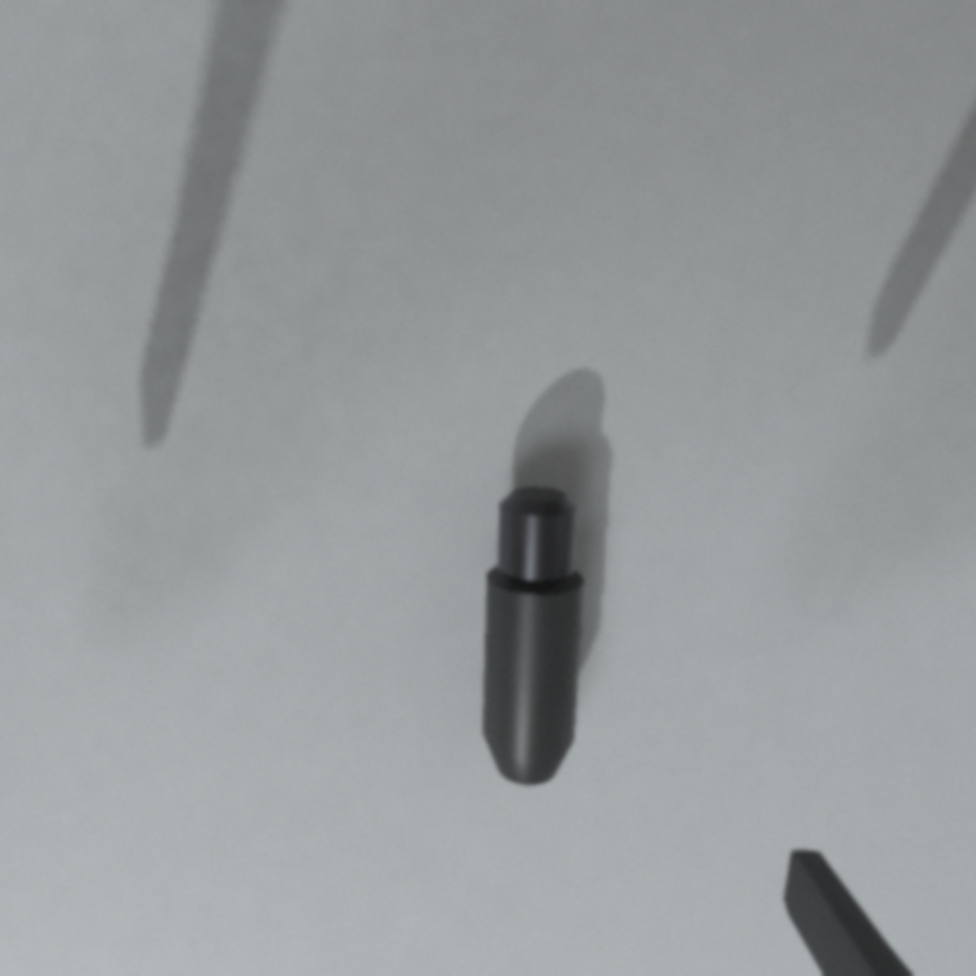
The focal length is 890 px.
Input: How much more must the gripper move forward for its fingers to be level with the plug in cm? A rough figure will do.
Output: 3
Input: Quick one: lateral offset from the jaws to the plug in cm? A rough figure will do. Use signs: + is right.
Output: +2
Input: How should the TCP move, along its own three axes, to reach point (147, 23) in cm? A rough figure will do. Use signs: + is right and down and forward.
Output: [-3, -11, +4]
